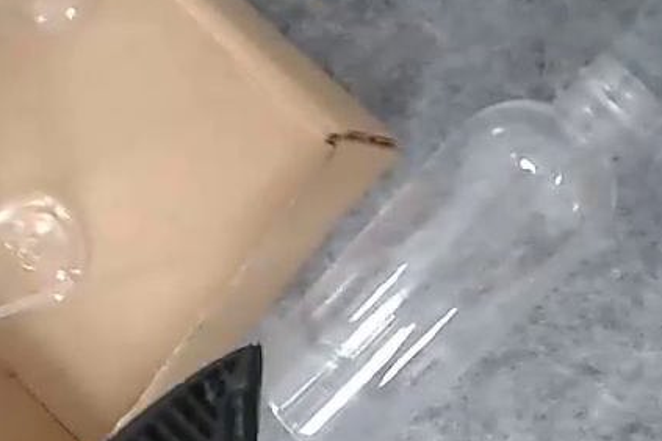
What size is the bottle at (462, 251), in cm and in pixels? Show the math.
Real span ≈ 14.2 cm
Edge pixels: (286, 428), (636, 79)
Span in the image = √((636 − 286)² + (428 − 79)²) = 494 px
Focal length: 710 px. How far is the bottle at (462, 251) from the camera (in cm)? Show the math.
Distance from the camera = focal length × real span / span in the image = 710 × 14.2 / 494 = 20.4 cm
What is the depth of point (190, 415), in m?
0.108
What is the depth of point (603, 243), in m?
0.180
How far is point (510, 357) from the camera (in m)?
0.195
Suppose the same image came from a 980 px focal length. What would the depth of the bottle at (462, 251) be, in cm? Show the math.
Distance from the camera = focal length × real span / span in the image = 980 × 14.2 / 494 = 28.2 cm
